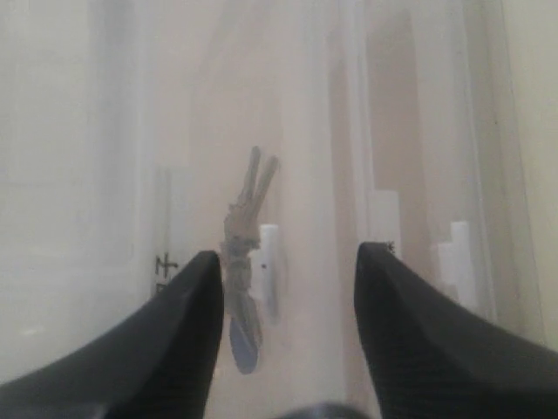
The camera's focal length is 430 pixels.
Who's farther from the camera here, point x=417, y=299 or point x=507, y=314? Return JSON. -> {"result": "point x=507, y=314"}
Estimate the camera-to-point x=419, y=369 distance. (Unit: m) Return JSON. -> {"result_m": 0.061}
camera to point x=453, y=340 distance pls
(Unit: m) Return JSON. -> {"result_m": 0.068}
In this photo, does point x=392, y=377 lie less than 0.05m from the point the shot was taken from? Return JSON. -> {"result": false}
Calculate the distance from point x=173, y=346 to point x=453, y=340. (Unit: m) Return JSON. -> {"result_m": 0.052}
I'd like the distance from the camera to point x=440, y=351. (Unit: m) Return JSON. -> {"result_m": 0.066}
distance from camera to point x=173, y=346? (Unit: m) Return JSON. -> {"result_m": 0.085}
